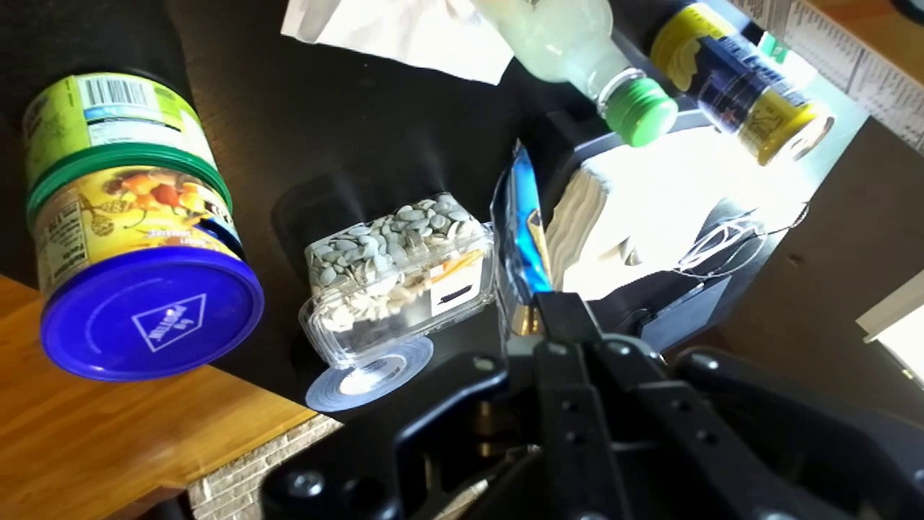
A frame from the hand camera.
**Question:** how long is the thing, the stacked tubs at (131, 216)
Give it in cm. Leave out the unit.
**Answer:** 15.3

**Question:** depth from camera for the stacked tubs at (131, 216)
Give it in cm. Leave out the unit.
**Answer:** 22.3

